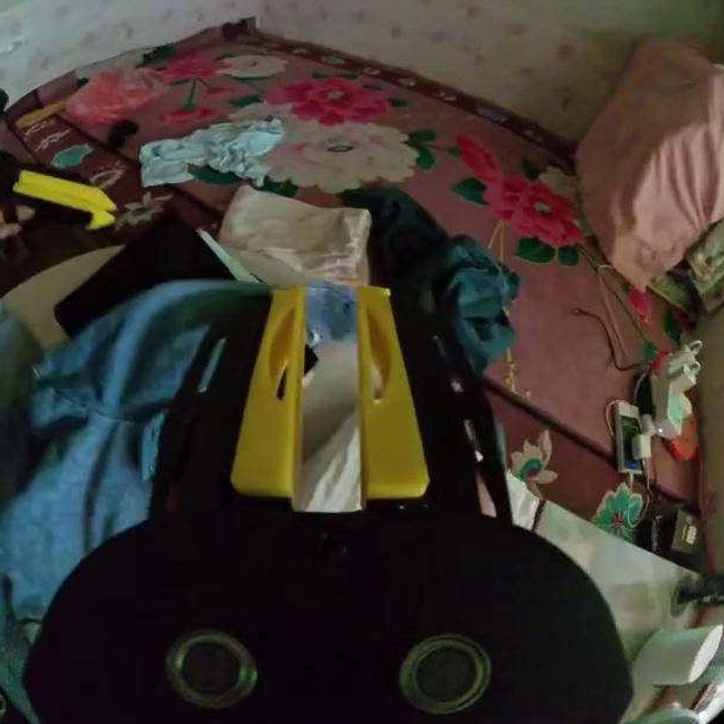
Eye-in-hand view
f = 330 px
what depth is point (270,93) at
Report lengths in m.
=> 1.107 m.
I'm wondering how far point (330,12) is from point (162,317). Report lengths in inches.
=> 90.5 in.
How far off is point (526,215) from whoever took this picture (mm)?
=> 1008 mm.
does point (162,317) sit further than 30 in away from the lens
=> No.
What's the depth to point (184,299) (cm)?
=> 42.6 cm.
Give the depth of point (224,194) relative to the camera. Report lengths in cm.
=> 75.6 cm.
